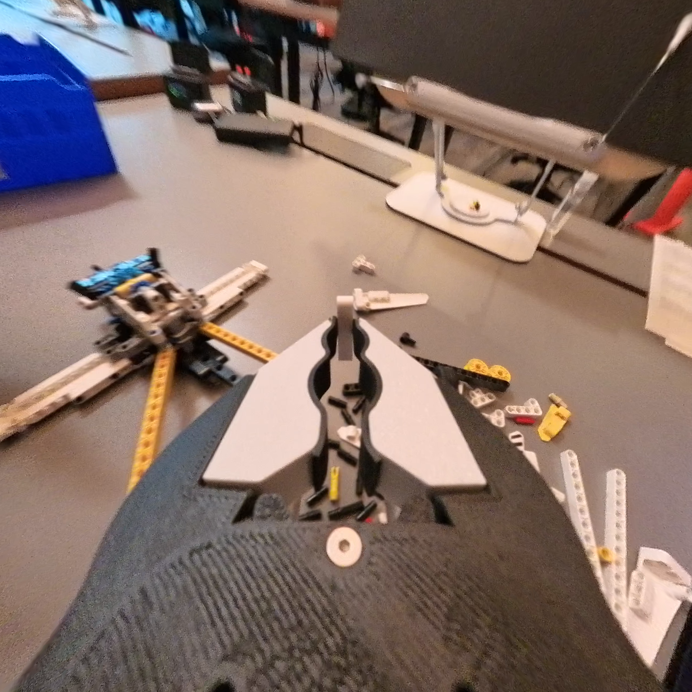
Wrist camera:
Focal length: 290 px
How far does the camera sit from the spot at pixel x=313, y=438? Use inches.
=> That's 2.9 in.
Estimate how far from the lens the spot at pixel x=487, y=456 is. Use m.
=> It's about 0.069 m away.
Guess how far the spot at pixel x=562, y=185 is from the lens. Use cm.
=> About 230.7 cm from the camera.
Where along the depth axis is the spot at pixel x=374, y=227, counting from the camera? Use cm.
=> It's about 40.0 cm away.
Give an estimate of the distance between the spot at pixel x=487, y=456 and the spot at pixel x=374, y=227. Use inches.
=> Roughly 15.0 in in a straight line.
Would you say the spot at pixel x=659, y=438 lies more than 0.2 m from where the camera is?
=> yes
